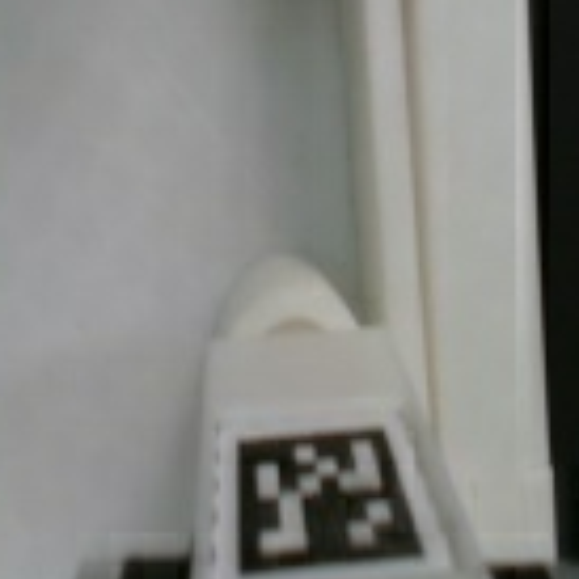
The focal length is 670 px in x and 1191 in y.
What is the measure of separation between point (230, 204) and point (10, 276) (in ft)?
0.157

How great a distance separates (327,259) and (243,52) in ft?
0.104

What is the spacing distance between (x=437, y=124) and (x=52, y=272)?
3.26 inches

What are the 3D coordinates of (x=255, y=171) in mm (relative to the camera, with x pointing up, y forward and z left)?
(15, 146, 7)

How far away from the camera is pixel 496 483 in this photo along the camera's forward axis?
0.129 meters

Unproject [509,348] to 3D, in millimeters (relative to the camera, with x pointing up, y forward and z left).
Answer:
(-6, 127, -42)

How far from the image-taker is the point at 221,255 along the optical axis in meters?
0.147

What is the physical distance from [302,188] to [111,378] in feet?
0.158

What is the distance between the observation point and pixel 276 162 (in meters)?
0.146

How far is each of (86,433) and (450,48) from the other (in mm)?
90

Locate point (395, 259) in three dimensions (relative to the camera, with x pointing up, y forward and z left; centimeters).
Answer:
(0.3, 12.4, -2.0)

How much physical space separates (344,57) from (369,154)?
0.022 metres

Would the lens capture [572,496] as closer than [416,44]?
No

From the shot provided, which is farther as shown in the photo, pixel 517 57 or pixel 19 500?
pixel 19 500

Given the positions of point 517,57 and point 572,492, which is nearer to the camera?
point 517,57

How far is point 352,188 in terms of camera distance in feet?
0.484

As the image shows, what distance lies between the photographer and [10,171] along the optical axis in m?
0.142

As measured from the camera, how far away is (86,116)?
5.58 inches

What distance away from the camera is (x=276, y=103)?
0.145 m

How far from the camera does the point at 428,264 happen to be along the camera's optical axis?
12.4 centimetres

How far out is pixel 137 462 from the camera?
0.491ft
